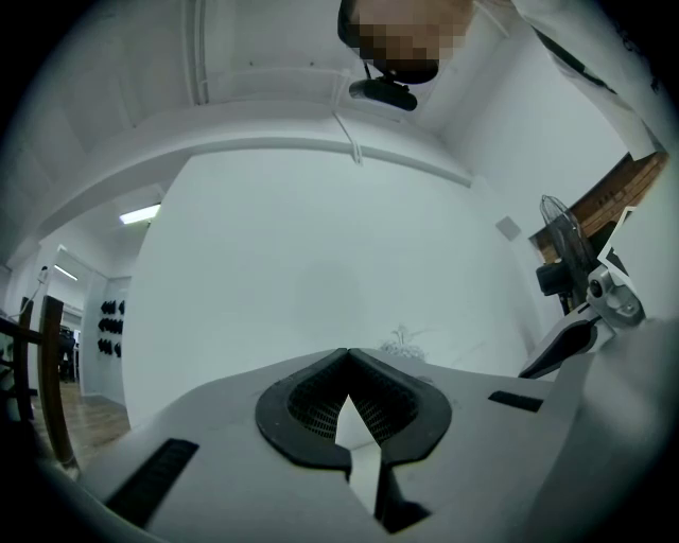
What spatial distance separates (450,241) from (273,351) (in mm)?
872

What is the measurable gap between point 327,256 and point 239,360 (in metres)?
0.380

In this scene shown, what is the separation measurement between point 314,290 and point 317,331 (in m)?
0.115

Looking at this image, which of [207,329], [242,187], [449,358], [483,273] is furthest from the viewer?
[483,273]

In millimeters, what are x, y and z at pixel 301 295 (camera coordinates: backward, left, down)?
(-430, 109, 66)

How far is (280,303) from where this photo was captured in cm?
40.7

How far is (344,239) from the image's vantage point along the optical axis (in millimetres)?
549

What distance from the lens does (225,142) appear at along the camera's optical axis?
624 mm

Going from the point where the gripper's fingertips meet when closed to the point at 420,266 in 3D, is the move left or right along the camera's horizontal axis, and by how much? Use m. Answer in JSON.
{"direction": "right", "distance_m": 0.298}

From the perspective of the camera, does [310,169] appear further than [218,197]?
Yes

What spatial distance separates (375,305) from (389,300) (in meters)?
0.056

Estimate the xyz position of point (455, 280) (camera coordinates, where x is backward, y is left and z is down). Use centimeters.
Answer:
(-60.3, -49.1, 3.9)

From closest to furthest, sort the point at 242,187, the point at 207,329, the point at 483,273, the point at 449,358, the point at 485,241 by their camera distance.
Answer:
the point at 207,329
the point at 449,358
the point at 242,187
the point at 483,273
the point at 485,241

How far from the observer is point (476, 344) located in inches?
19.38

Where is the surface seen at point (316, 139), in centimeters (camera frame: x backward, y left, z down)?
(-75.9, 14.2, -75.7)

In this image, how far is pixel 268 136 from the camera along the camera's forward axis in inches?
27.06

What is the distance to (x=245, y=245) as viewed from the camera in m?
0.453

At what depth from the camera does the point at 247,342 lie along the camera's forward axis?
1.135 ft

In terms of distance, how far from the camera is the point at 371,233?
0.590 metres

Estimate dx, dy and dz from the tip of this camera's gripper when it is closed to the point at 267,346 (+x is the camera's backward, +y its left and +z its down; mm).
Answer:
(-244, 189, 132)

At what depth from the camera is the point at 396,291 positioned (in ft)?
1.659

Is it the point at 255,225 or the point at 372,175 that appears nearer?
the point at 255,225

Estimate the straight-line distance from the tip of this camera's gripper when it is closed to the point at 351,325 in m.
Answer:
0.329

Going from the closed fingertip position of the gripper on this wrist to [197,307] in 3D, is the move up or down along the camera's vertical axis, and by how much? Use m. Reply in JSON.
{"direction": "down", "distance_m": 0.044}

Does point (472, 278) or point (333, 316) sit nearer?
point (333, 316)

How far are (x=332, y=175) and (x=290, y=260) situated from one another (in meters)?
0.504

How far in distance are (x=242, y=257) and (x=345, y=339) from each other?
15.06 inches
